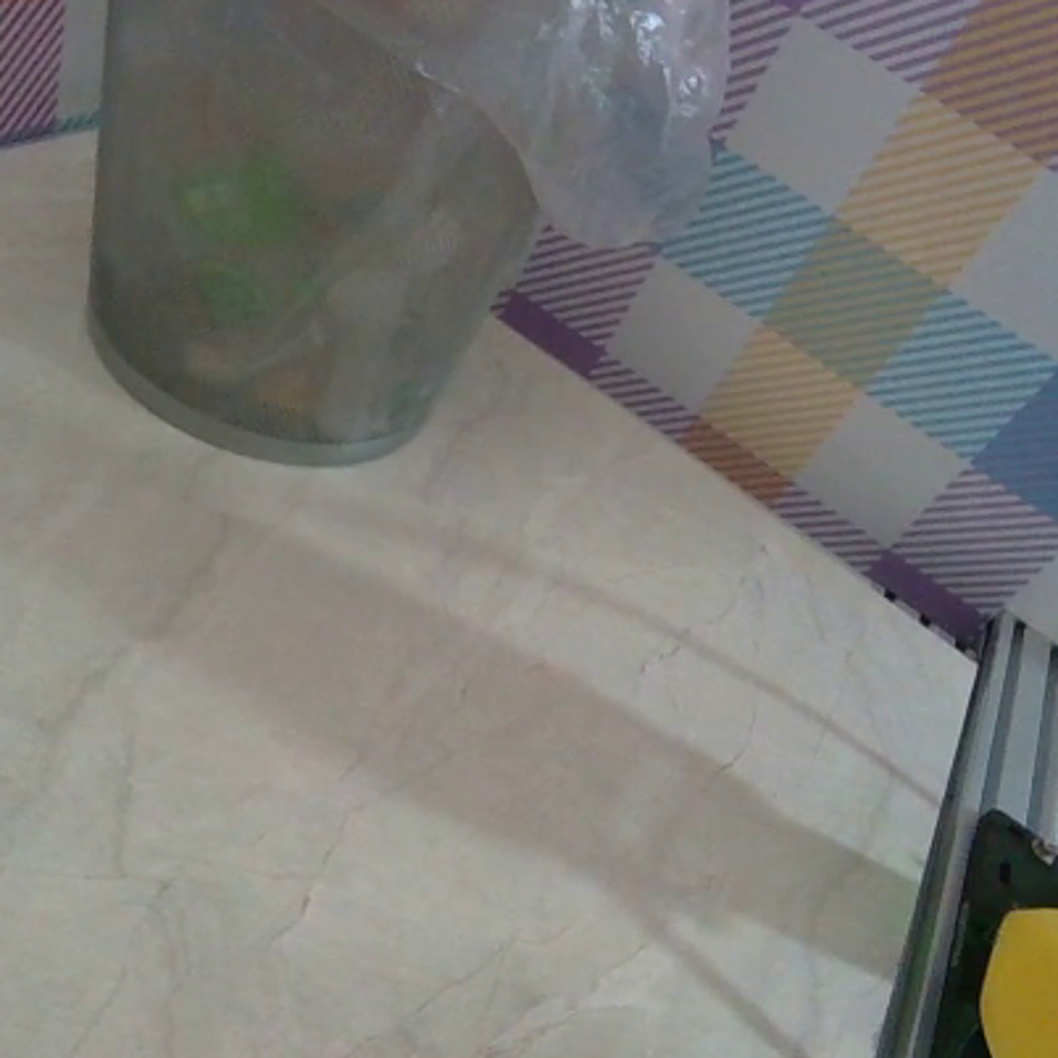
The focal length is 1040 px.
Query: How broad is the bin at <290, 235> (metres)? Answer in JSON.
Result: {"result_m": 0.208}
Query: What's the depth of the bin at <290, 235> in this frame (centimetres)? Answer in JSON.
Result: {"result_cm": 46.5}
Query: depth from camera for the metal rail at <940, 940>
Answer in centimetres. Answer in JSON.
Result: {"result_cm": 51.4}
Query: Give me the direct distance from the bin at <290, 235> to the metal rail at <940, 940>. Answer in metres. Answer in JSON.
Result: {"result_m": 0.464}
